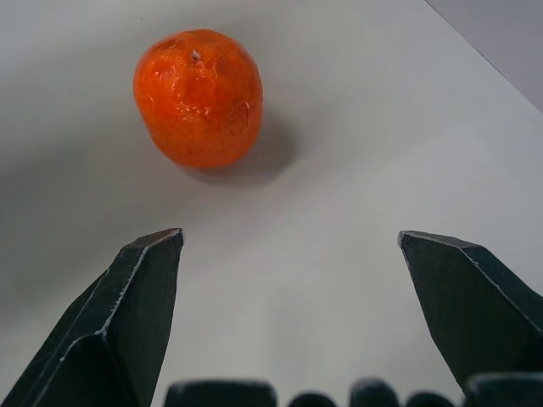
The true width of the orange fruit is 0.063m.
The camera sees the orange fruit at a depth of 0.154m.
